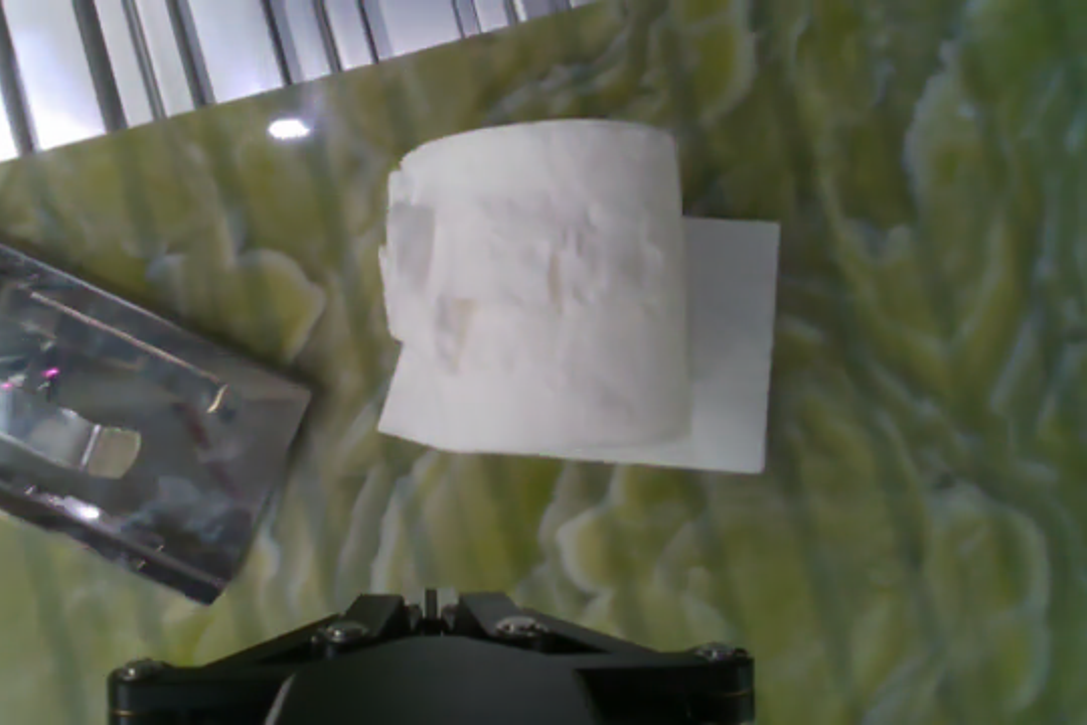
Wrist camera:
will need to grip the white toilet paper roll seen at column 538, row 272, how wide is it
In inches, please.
4.1 inches
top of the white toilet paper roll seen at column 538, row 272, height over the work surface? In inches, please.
3.9 inches
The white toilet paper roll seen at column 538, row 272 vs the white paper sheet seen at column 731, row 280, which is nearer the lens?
the white toilet paper roll
